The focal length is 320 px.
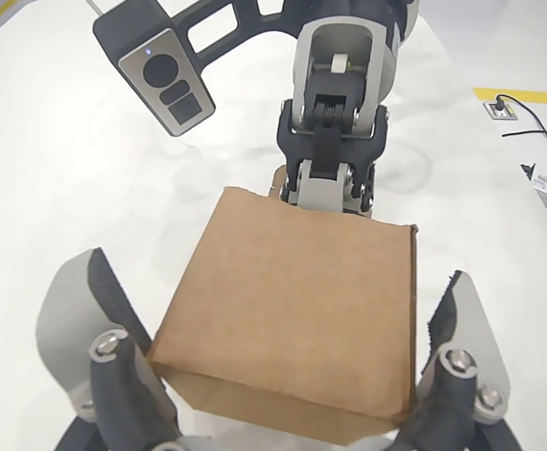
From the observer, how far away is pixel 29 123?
29.7 centimetres

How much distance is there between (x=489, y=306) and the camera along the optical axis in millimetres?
188

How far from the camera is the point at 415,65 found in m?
0.381

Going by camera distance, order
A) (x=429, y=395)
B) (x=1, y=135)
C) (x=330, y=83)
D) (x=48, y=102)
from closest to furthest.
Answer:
(x=429, y=395)
(x=330, y=83)
(x=1, y=135)
(x=48, y=102)

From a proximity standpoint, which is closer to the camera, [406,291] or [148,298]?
[406,291]

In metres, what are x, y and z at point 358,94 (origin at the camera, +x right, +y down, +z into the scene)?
(0.034, -0.052, 0.129)

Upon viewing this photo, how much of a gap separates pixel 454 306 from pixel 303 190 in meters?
0.074

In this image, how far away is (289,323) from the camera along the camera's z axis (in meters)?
0.097

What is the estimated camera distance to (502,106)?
54.86 inches

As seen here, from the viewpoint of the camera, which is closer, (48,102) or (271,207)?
(271,207)

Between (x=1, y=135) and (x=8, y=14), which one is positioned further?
(x=8, y=14)

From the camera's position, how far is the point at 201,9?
169mm

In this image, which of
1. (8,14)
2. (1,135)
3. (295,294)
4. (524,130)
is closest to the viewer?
(295,294)

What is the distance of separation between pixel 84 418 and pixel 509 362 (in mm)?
209

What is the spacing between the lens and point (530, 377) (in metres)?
0.160

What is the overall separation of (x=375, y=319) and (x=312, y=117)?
81mm

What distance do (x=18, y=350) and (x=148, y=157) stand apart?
165mm

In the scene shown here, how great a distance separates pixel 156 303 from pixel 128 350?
0.381 ft

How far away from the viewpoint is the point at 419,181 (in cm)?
26.0

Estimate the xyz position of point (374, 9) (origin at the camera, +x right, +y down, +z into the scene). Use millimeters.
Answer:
(48, -103, 154)

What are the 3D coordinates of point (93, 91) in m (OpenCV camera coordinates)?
(-0.180, -0.134, 0.329)

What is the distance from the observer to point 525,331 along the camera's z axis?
177 mm

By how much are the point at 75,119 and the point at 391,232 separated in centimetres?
30.5
